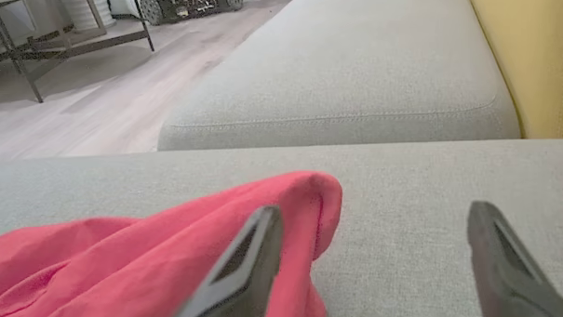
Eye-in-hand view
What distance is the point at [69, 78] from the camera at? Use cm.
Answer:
250 cm
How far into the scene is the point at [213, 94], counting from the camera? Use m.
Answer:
0.78 m
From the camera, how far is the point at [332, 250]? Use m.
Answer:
0.32 m
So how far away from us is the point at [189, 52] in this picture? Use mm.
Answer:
2583 mm
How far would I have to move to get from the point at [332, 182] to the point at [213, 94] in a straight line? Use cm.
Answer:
56 cm
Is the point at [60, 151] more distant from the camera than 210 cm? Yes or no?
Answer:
no
